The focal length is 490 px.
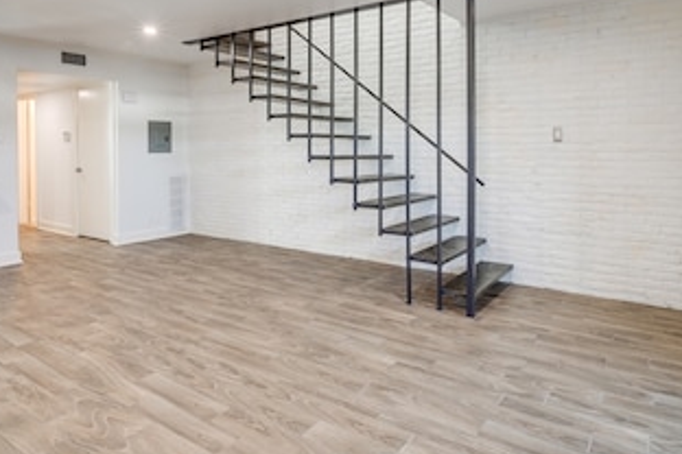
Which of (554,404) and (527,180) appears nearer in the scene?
(554,404)

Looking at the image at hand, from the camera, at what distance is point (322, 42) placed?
19.5 ft

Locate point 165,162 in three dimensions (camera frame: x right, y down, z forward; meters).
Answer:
(-2.70, -1.04, 7.24)

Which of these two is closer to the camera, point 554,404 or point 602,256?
point 554,404

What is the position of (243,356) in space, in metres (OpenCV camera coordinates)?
(-0.64, 0.79, 3.28)

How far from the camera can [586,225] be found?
4552mm

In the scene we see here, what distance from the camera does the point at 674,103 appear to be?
158 inches

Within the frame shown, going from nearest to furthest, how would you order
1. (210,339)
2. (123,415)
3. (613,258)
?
(123,415)
(210,339)
(613,258)

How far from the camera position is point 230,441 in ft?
7.80

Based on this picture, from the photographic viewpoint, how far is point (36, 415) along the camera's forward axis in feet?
8.30

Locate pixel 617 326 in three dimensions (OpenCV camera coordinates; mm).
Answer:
(2028, 679, 3901)

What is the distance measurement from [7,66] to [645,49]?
21.4 feet

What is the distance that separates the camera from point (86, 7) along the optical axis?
4143 mm

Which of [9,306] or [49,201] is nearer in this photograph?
[9,306]

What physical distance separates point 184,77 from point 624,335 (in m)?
6.48

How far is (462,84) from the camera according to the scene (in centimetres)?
494

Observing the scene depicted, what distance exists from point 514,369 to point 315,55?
4.36m

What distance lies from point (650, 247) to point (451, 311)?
1.77 metres

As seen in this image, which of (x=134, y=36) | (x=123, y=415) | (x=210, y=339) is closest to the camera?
(x=123, y=415)

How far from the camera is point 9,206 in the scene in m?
5.58

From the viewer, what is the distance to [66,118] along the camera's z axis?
24.1ft

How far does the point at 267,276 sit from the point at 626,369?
10.7 feet

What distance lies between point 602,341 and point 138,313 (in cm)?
346
